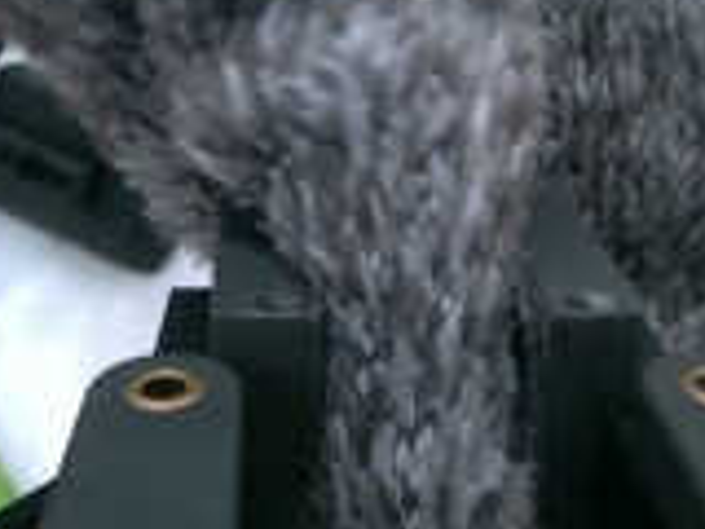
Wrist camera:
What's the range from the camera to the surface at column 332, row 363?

3.1 inches

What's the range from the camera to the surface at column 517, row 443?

3.2 inches

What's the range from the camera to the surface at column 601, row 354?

3.0 inches

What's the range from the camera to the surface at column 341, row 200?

3.1 inches

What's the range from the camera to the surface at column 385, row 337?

3.1 inches

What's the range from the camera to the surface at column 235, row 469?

2.5 inches

